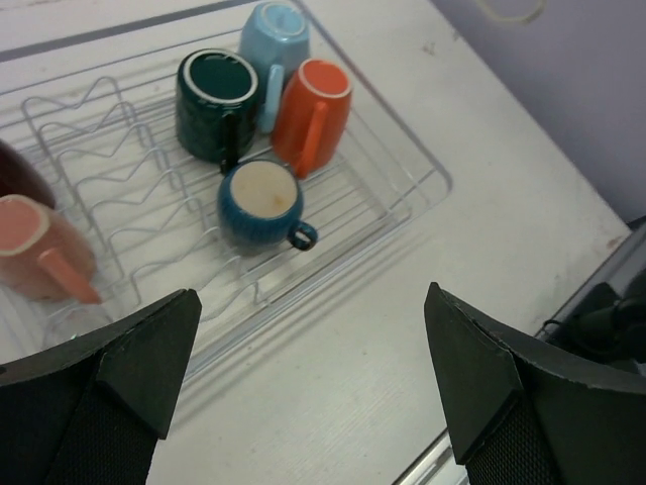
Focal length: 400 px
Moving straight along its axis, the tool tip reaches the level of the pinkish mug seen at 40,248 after 10.4 cm.
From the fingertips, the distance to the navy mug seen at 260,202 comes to 23.0 cm.
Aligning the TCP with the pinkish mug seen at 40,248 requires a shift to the left.
